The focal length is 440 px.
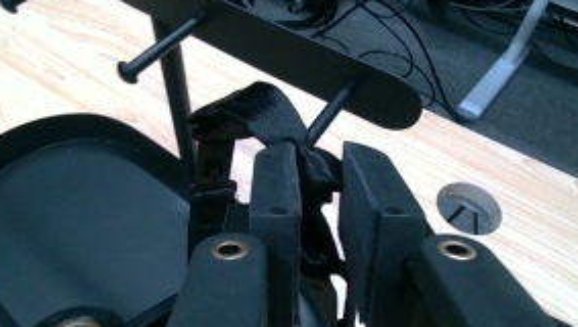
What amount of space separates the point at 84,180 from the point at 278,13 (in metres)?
1.500

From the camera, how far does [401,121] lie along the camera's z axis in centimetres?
15.4

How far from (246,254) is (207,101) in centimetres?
35.5

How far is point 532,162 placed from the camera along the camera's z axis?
382mm

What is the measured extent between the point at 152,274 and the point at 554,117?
148.1 centimetres

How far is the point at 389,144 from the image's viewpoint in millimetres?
387

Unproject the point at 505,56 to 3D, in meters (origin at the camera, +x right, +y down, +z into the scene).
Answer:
(0.731, -0.363, 1.510)

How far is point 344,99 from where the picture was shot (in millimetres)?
149

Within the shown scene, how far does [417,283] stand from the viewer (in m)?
0.072

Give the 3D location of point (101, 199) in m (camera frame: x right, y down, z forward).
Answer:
(-0.142, 0.027, 0.331)

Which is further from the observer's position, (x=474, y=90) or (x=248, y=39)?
(x=474, y=90)

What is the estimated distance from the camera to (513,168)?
0.376m

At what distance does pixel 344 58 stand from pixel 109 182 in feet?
0.830

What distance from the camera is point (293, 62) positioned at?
16.1 centimetres

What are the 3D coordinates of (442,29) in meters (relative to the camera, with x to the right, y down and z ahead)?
(0.588, -0.514, 1.716)

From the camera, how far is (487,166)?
1.237 feet

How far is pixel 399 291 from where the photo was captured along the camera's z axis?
0.080m

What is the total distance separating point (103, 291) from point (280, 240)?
0.249 m

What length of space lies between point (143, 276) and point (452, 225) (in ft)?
0.742

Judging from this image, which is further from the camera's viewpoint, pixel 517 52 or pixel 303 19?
pixel 303 19

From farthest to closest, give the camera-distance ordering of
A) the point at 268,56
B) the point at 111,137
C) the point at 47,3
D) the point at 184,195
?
the point at 47,3, the point at 111,137, the point at 184,195, the point at 268,56

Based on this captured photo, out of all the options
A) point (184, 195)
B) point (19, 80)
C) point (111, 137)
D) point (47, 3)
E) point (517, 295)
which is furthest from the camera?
point (47, 3)
